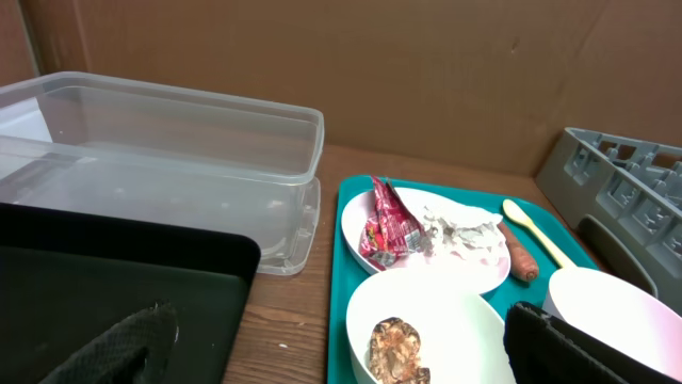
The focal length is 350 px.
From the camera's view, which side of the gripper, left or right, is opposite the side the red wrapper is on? Left.
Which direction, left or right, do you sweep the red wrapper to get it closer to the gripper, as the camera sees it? Left.
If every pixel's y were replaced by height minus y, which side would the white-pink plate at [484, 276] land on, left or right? Right.
